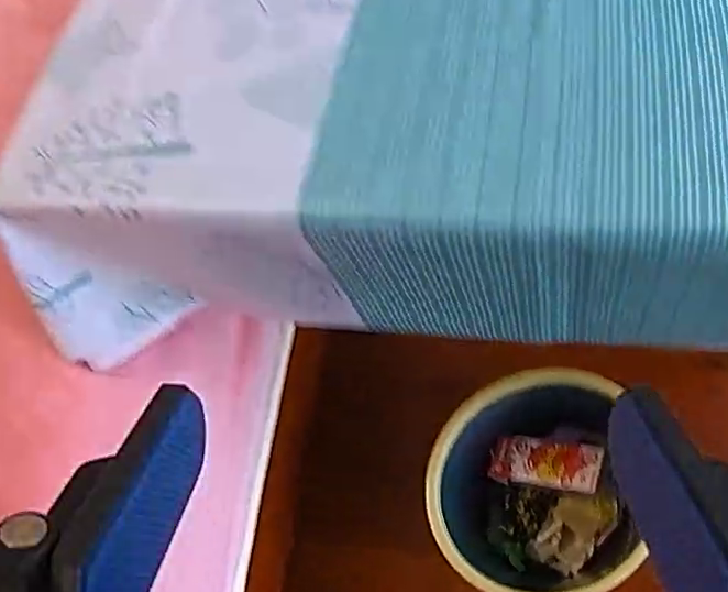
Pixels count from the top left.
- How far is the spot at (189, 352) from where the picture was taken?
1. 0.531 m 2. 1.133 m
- 1. 0.531 m
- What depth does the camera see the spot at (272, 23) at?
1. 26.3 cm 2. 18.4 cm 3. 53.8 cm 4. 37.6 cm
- 4. 37.6 cm
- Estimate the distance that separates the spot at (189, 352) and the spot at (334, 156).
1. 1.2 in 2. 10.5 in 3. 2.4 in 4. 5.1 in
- 2. 10.5 in
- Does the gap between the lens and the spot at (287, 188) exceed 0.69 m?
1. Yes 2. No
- 2. No
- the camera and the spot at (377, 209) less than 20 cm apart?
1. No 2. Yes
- 1. No
